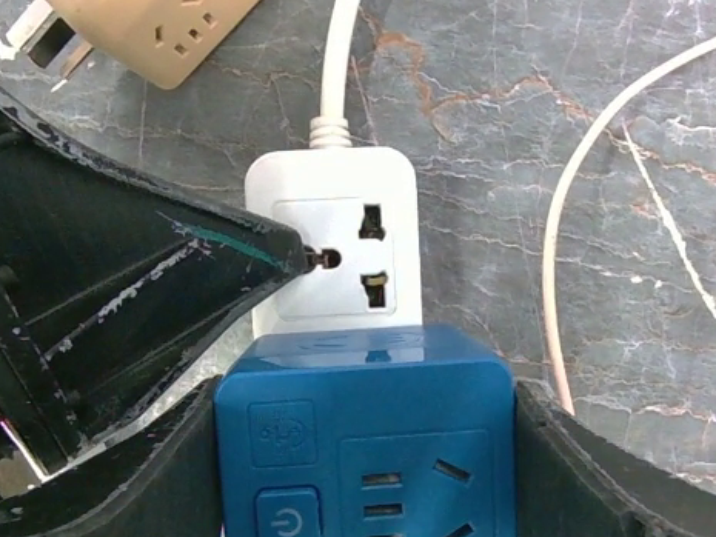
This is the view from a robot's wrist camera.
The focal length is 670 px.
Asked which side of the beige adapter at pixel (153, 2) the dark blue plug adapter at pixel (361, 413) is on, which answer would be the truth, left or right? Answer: right
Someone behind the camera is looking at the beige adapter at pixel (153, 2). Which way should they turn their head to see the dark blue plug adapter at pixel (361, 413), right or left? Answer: right
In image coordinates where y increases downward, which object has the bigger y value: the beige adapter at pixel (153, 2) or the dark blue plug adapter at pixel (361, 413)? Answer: the dark blue plug adapter
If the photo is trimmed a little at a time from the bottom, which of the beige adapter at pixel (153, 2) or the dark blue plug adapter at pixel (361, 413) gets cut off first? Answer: the dark blue plug adapter
